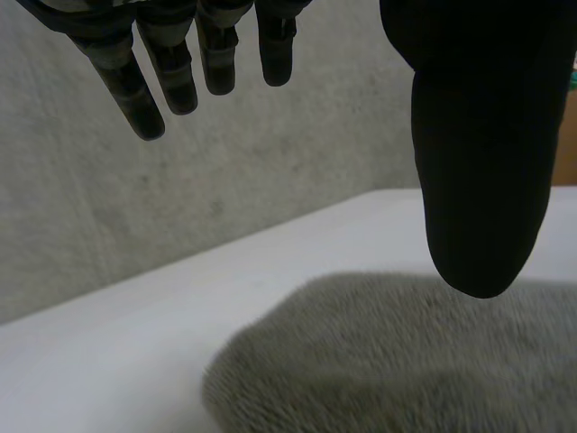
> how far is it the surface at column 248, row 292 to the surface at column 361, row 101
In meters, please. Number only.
0.644
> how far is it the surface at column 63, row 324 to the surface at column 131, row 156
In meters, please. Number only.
0.270
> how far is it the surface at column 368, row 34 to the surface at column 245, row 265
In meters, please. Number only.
0.699
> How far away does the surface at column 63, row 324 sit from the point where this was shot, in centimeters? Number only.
44.0
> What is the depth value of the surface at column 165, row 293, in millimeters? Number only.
471
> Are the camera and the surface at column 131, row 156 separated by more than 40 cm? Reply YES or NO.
YES
